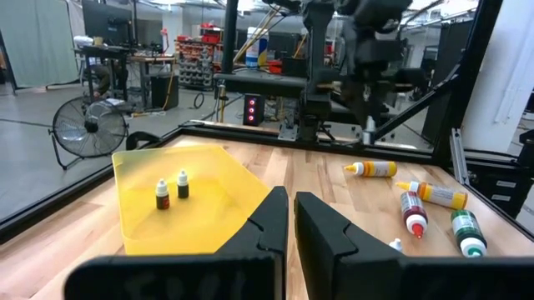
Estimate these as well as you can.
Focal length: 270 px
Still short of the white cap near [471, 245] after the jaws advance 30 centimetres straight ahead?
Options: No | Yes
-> No
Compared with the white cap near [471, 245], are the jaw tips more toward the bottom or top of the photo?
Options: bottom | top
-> top
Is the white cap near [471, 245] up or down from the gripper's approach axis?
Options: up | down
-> down
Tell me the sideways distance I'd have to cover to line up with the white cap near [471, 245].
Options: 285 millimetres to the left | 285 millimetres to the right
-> 285 millimetres to the right
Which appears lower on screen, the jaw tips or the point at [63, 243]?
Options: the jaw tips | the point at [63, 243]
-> the point at [63, 243]
